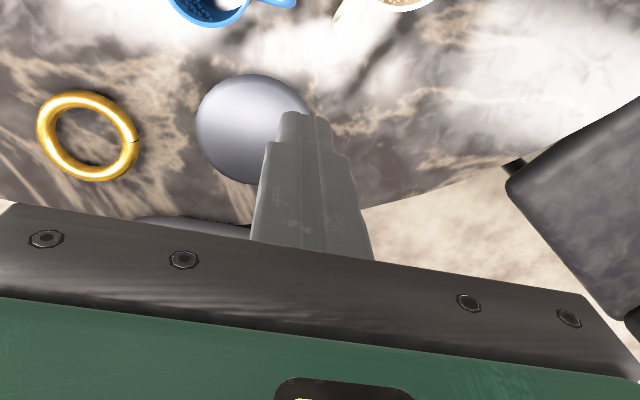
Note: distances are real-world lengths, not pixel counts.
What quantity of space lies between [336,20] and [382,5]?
0.163 ft

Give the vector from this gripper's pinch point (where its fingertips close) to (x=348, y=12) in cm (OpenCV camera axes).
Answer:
(3.1, -12.5, 15.2)

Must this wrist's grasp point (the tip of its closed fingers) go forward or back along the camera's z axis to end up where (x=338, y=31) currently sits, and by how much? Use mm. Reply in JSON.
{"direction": "forward", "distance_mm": 167}

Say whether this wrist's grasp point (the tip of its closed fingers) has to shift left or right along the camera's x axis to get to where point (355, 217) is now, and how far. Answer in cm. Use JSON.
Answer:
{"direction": "right", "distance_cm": 1.8}

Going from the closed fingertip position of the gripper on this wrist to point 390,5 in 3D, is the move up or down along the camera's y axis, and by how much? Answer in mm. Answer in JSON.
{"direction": "up", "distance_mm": 125}

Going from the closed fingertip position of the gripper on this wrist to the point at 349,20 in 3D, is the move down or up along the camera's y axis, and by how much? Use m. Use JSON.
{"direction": "up", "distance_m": 0.119}

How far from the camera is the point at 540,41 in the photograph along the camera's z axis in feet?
1.40

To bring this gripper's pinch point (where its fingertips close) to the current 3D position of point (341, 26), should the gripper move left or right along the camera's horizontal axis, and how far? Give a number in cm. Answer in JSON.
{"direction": "right", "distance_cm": 2.6}

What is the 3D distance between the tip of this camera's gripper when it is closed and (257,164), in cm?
28.9

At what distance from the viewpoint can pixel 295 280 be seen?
70 millimetres

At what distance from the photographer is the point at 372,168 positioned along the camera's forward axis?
49.0 cm

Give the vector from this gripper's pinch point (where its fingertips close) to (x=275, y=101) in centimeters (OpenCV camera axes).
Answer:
(-3.8, -7.5, 24.7)

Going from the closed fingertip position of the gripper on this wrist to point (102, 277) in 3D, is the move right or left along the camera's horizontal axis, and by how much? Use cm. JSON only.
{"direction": "left", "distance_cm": 2.3}

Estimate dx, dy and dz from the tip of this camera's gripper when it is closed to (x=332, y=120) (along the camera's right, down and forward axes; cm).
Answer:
(2.2, -6.1, 27.5)

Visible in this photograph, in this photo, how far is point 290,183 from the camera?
12.0 cm

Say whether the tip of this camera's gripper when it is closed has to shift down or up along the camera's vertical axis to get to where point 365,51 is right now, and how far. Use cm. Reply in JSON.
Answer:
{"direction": "up", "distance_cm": 12.4}

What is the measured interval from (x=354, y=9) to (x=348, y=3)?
0.162 ft

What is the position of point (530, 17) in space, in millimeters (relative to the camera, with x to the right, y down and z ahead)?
(210, -182, 415)

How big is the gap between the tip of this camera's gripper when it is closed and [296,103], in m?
0.26
